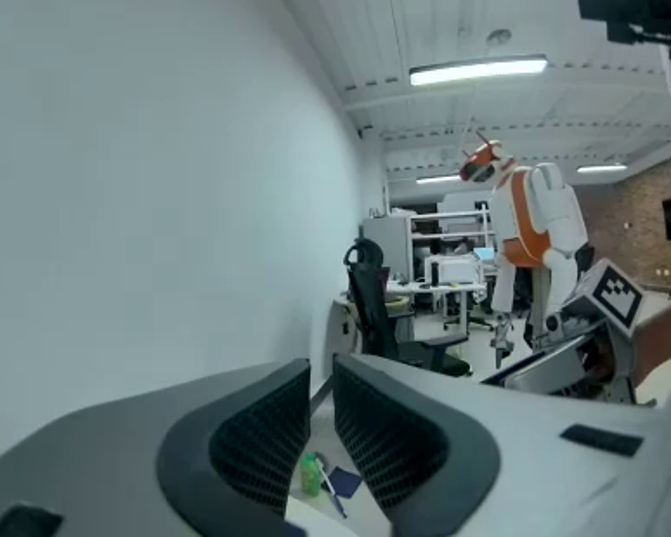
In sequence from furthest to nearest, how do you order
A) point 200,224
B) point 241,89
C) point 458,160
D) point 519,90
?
point 458,160 → point 519,90 → point 241,89 → point 200,224

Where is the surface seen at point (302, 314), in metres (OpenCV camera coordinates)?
(-0.192, 0.274, 1.545)

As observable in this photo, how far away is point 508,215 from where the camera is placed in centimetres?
96.5

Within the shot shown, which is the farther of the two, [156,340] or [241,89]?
[241,89]

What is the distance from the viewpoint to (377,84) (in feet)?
7.747

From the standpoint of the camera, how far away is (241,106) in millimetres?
960

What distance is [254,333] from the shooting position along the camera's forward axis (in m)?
1.093

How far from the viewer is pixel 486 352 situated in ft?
7.872

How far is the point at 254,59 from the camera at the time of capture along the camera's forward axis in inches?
39.71

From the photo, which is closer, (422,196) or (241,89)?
(241,89)

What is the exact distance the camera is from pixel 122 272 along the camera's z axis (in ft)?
1.792

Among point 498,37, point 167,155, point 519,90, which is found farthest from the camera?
point 519,90

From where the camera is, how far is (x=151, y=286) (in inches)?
24.89

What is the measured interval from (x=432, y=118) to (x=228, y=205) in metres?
3.311

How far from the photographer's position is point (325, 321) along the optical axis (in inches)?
74.73

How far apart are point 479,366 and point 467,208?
9.463 feet

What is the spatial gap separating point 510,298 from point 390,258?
5.445 ft

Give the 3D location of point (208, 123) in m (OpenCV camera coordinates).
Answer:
(-0.461, -0.517, 0.796)

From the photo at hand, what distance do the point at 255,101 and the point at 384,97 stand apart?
1.882 metres

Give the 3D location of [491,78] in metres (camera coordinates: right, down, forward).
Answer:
(1.653, -1.891, 2.054)

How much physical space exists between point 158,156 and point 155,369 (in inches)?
24.03

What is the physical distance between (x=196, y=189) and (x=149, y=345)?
505 mm

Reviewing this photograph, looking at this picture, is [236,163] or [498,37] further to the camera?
[498,37]
